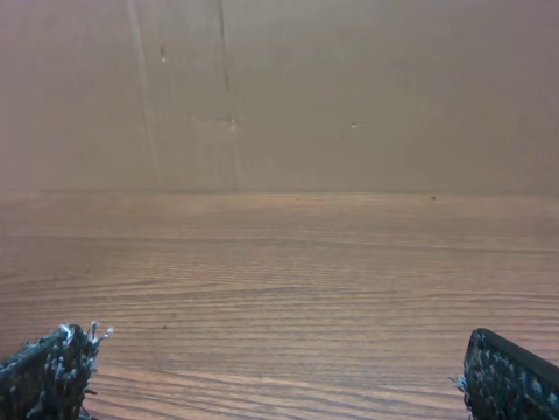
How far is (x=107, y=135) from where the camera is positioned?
2.123 feet

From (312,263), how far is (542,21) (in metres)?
0.441

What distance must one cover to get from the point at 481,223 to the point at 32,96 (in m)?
0.735

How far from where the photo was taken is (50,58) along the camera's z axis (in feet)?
1.990

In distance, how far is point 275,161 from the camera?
62.3cm

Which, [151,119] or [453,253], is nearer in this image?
[453,253]

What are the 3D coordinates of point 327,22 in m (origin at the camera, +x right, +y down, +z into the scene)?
(0.068, -0.264, 0.529)

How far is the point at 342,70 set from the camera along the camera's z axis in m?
0.552

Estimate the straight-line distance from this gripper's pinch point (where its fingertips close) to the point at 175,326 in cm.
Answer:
29.9

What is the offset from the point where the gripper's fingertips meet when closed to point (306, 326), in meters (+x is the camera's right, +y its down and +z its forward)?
(0.025, 0.074, 0.260)

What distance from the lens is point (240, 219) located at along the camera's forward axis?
559 mm

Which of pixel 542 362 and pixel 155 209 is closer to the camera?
pixel 542 362

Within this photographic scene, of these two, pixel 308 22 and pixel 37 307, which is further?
pixel 308 22

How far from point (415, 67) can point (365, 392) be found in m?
0.443

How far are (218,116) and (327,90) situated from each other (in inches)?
6.99

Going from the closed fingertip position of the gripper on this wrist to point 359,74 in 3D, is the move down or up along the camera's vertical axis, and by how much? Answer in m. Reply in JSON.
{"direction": "up", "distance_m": 0.233}

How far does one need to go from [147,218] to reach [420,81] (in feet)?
1.493

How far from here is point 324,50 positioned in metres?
0.545

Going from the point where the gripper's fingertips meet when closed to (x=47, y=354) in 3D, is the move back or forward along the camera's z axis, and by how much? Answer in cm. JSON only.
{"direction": "back", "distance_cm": 1.8}

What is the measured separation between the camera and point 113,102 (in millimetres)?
622

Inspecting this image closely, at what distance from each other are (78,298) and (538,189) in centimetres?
65.7

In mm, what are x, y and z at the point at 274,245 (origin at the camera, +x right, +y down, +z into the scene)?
(-7, 46, 488)

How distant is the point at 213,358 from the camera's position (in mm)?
327

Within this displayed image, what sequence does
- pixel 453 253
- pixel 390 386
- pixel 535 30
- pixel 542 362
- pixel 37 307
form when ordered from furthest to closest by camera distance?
pixel 535 30 → pixel 453 253 → pixel 37 307 → pixel 390 386 → pixel 542 362

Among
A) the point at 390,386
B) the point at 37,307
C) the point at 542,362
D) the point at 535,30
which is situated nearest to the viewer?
the point at 542,362

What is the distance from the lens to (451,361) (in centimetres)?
30.9

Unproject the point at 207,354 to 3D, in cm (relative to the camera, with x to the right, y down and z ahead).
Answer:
(-6.3, 12.6, 33.3)
